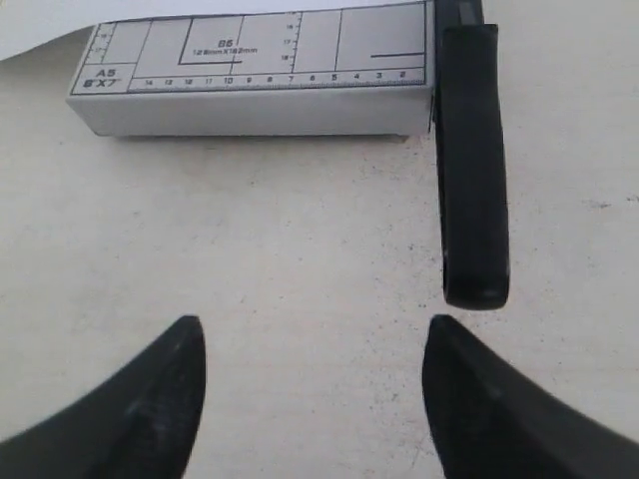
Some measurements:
**Question:** If the white paper located at <30, 22> is the target, which direction of camera turn would worsen the aim, left or right?
A. left B. right
**Answer:** B

**Question:** If the camera had to face away from the white paper located at <30, 22>, which way would it rotate, left or right?
A. right B. left
**Answer:** A

